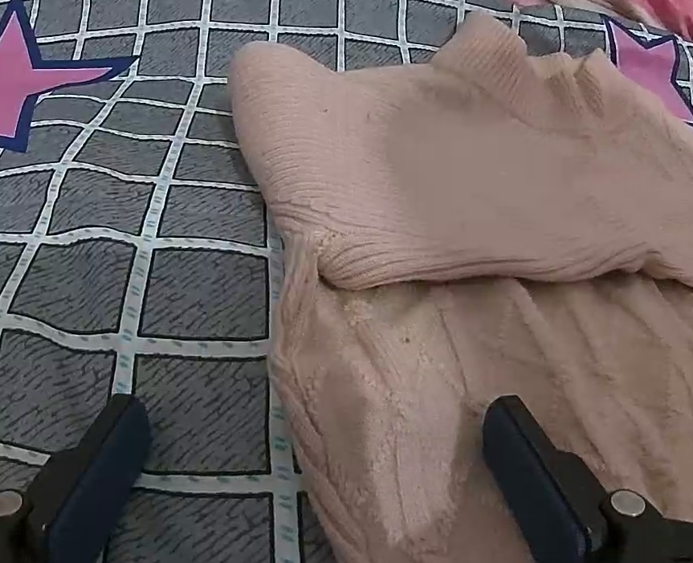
Find the pale pink knit sweater. Give the pixel, then the depth in centimeters.
(564, 324), 14 centimetres
How far off is pixel (310, 81) from whoever took this picture? Round it.
20 centimetres.
